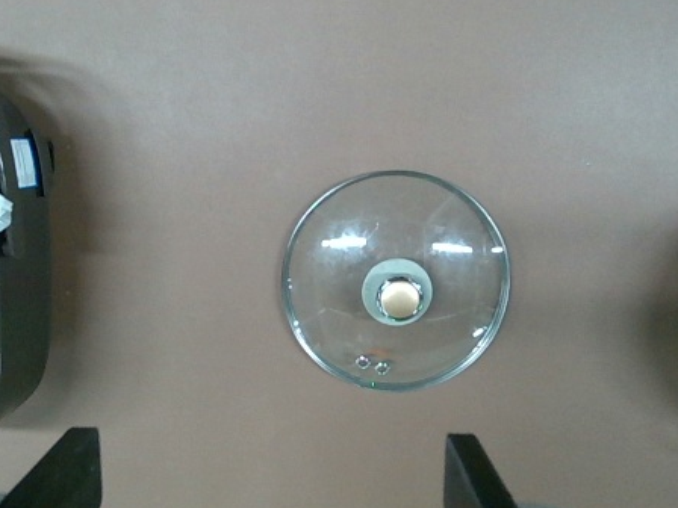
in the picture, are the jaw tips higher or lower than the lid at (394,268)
lower
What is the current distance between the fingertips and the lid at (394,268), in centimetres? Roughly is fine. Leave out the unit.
44
